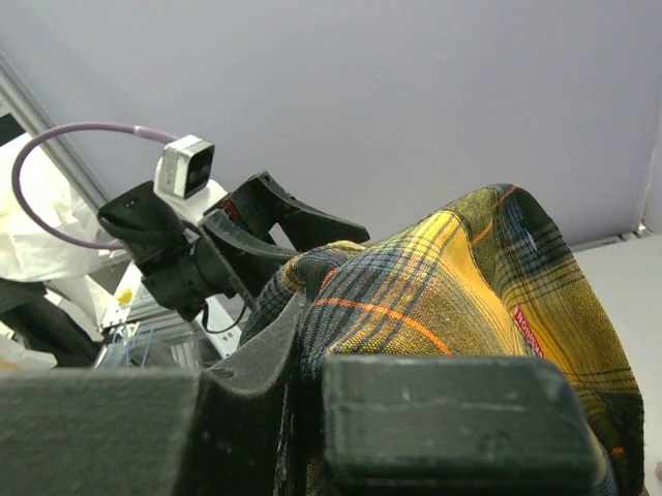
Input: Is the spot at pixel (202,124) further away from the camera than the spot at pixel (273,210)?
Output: yep
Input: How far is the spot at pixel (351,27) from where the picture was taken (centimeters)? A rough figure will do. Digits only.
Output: 62
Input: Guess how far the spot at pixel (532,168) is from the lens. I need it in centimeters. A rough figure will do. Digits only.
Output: 77
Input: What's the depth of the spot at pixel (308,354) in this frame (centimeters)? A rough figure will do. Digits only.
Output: 8
